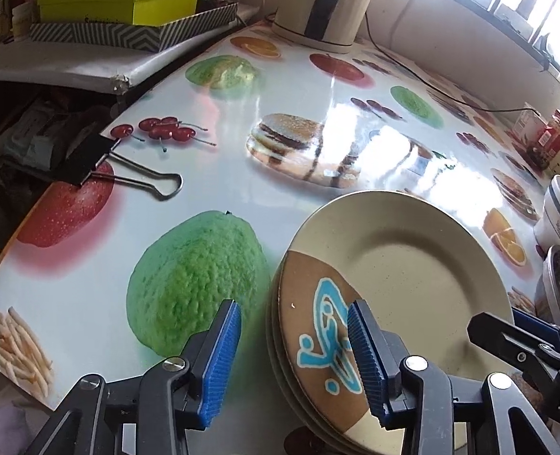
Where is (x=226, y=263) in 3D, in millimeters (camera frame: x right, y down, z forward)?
(-29, 19, 155)

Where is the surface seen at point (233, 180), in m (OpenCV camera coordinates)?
(-0.031, -0.031, 0.192)

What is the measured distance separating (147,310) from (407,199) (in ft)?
0.508

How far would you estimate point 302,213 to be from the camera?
7.41 inches

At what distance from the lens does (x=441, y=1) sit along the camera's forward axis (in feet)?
1.425

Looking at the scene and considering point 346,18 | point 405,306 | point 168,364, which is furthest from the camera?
point 346,18

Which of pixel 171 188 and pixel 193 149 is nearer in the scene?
pixel 171 188

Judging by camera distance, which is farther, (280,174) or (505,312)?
(280,174)

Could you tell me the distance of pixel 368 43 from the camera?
534 millimetres

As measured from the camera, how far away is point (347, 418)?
92mm

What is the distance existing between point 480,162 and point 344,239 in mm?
310

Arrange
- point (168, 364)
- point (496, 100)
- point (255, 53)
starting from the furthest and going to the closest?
point (496, 100) → point (255, 53) → point (168, 364)

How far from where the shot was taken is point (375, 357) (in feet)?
0.256

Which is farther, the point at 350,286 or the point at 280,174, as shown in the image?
the point at 280,174

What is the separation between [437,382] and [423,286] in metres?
0.094

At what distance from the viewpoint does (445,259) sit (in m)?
0.158

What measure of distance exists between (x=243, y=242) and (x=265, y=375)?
74 mm

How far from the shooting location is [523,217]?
274mm

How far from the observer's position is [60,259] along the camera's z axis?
0.424 ft

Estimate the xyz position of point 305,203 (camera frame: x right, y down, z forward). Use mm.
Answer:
(17, -16, 194)

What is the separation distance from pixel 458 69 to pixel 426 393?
0.762m

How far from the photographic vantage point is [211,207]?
6.86 inches

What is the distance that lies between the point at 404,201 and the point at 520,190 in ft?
1.063
